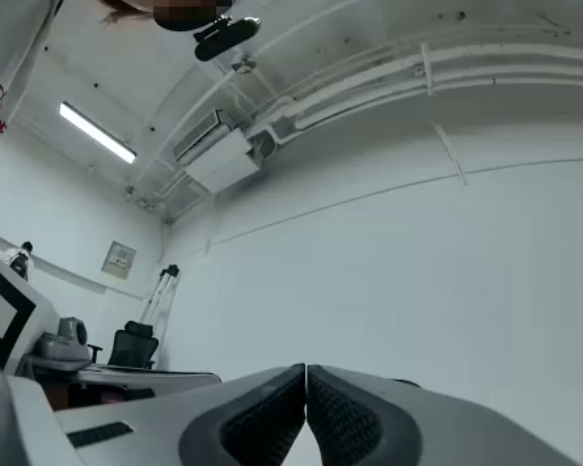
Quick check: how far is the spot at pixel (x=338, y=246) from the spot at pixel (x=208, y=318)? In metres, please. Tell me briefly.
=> Somewhere around 1.37 metres.
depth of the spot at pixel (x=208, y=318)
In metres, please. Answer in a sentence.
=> The depth is 1.69 metres.
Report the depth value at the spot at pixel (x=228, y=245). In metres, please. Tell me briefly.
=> 2.08 metres from the camera.
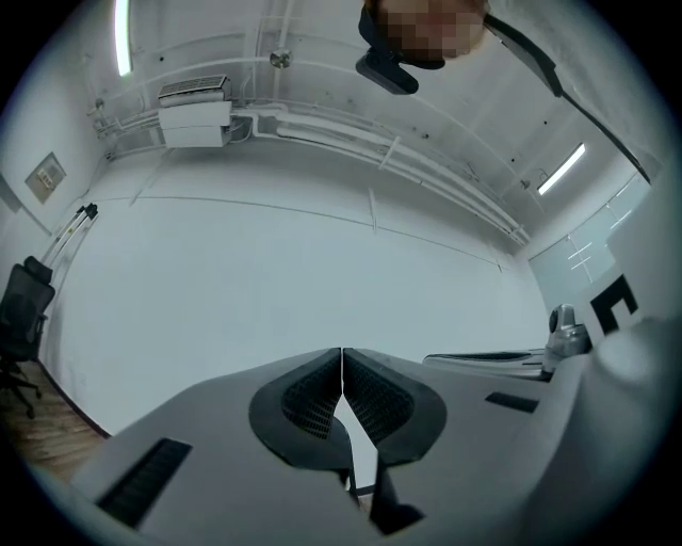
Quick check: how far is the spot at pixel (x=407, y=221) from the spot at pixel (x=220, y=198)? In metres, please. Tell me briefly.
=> Somewhere around 1.88 metres.
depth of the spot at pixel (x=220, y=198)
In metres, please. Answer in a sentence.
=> The depth is 1.13 metres.
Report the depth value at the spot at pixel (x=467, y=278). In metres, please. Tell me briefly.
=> 1.60 metres from the camera.
